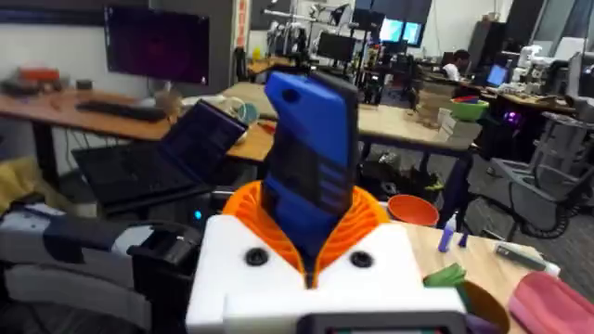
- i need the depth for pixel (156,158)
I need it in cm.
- 97.7cm
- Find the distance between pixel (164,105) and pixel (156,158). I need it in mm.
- 900mm
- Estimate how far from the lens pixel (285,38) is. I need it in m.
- 4.286m
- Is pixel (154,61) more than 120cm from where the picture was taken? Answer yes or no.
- yes
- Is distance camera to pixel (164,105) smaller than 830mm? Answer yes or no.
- no
